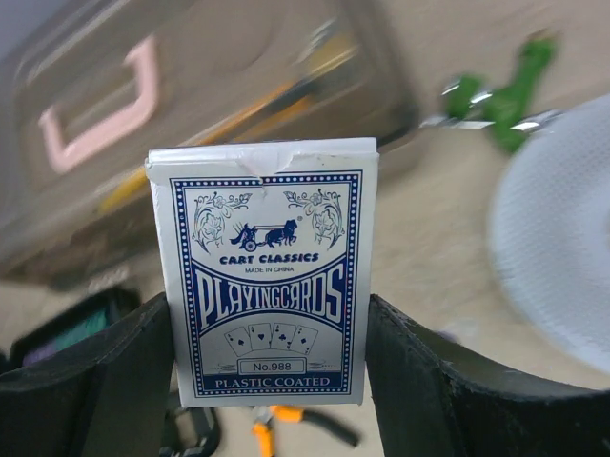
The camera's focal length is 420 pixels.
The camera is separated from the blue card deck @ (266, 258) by 12.3 cm.
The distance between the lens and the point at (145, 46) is 28.7 cm.
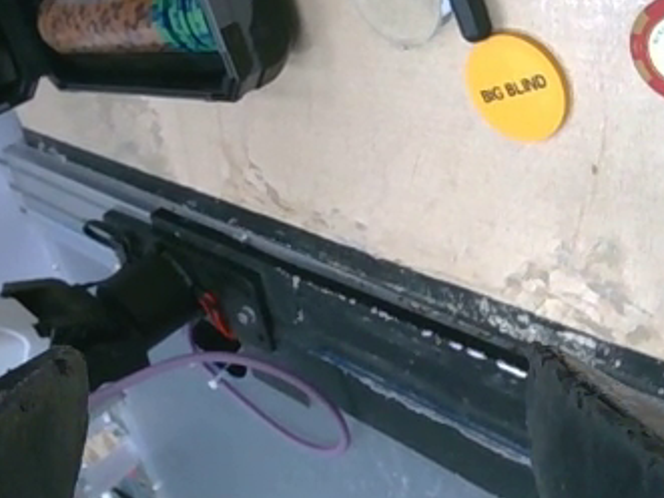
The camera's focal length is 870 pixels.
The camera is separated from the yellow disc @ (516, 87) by 35.5 cm.
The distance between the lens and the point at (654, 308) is 37.3 cm.
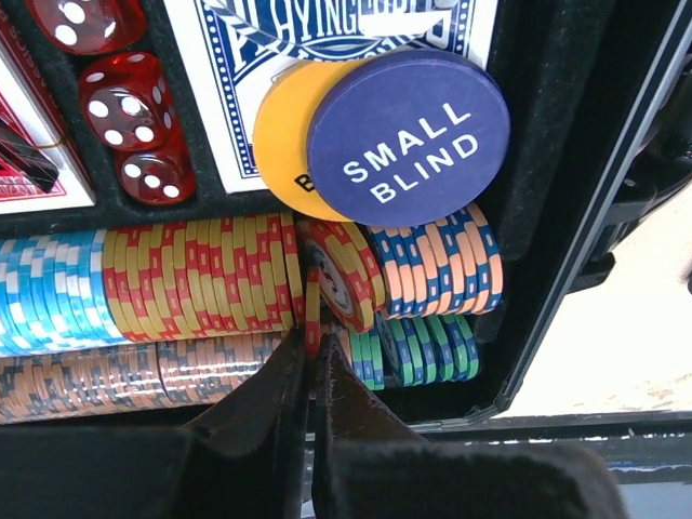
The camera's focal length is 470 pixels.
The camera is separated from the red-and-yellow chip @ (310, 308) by 12.8 cm.
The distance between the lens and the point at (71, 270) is 12.7 cm.
